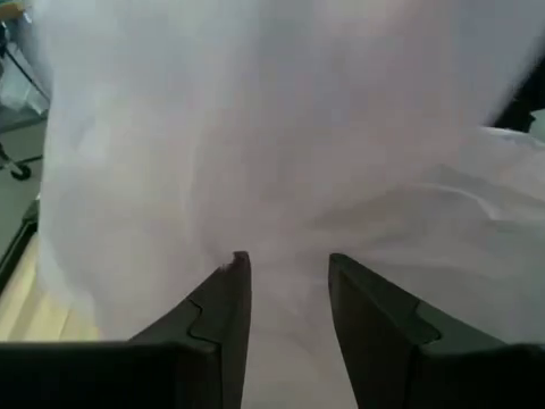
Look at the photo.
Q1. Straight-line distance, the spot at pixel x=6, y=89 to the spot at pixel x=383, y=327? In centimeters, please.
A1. It comes to 283.6 centimeters.

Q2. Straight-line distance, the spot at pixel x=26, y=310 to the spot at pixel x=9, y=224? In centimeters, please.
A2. It comes to 201.2 centimeters.

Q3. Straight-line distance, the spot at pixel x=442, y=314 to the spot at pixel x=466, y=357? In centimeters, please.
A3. It comes to 2.2 centimeters.

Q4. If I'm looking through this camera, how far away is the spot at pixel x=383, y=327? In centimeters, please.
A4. Its depth is about 7.0 centimeters.

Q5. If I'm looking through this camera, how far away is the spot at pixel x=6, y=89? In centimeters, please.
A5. 222.9 centimeters, roughly.

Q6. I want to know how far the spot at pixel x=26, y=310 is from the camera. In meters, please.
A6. Close to 0.508 meters.

